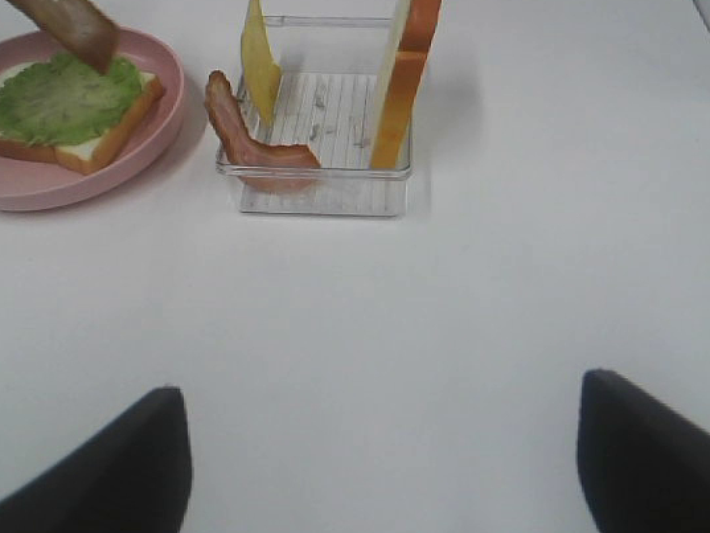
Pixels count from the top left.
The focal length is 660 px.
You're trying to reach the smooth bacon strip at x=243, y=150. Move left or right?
left
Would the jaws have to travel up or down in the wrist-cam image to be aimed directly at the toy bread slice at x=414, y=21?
up
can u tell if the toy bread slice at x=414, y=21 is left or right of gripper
right
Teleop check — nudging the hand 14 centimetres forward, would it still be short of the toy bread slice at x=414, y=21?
yes
